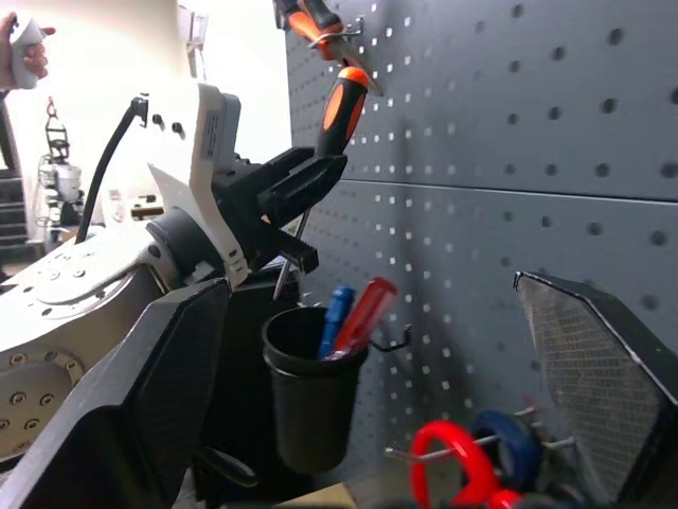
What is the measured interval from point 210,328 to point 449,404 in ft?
0.841

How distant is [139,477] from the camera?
0.065 meters

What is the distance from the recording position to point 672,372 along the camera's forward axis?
0.205ft

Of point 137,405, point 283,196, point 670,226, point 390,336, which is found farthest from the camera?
point 390,336

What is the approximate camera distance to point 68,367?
0.572ft

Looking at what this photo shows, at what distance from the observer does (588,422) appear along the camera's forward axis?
0.254 feet

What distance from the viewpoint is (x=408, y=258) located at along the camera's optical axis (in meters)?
0.331

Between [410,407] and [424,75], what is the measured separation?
0.263 metres

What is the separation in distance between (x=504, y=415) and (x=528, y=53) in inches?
7.44

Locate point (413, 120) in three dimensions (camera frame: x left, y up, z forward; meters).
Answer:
(-0.058, 0.096, 0.299)

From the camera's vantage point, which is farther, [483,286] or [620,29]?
[483,286]

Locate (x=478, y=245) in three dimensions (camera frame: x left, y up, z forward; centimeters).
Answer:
(-8.9, 0.5, 25.6)

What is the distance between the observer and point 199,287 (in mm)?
93

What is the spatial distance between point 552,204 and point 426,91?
0.407 ft

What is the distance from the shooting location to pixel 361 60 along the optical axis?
0.331 meters

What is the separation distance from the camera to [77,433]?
0.057 metres

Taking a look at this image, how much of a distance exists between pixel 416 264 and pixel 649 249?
0.168 meters

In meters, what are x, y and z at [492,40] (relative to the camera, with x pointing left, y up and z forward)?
(-0.085, 0.115, 0.223)

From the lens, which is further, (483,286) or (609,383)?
(483,286)

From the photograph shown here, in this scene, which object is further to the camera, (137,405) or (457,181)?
(457,181)

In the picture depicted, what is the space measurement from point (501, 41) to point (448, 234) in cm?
11.8

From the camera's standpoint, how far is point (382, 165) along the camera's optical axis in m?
0.348

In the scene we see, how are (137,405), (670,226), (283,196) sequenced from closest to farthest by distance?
(137,405) → (670,226) → (283,196)
